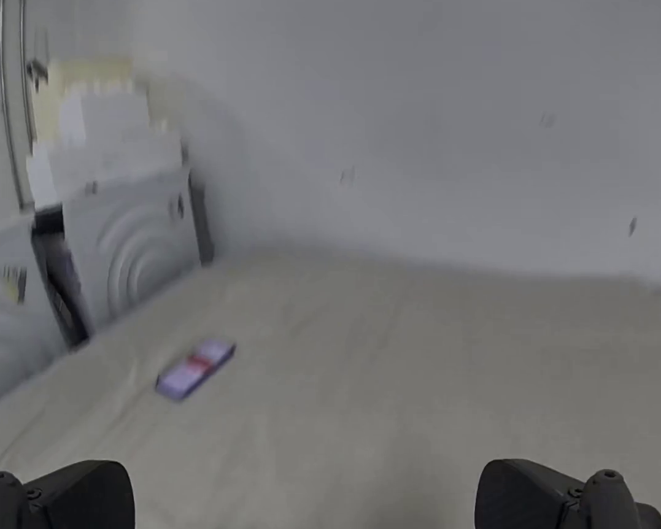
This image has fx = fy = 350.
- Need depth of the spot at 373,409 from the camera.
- 52 cm.
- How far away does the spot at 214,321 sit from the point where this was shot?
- That's 81 cm.
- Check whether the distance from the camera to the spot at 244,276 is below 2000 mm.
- yes
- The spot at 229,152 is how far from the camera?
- Its depth is about 131 cm.
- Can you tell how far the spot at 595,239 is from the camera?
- Estimated at 94 cm.
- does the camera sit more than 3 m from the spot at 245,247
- no
